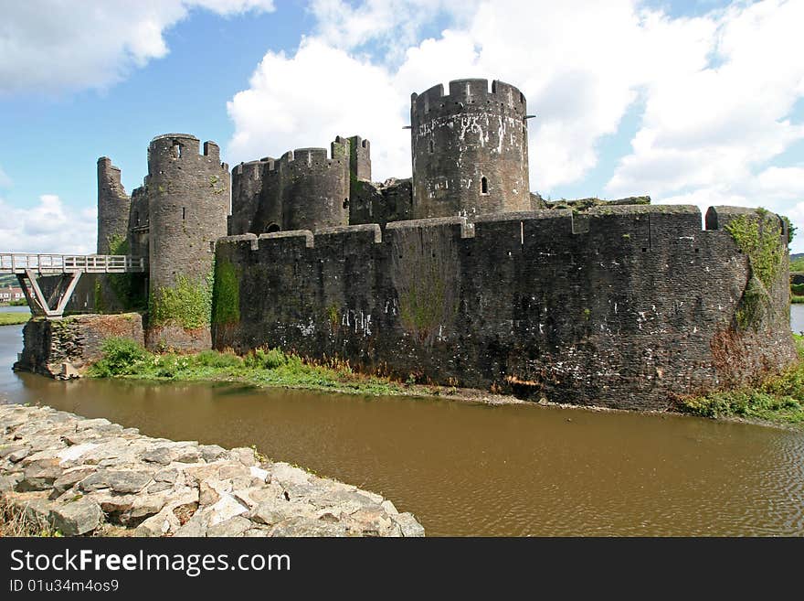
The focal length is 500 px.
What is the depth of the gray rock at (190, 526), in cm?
461.3
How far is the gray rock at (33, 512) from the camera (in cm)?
487.1
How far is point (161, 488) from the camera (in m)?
5.45
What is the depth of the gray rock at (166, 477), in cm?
573.4
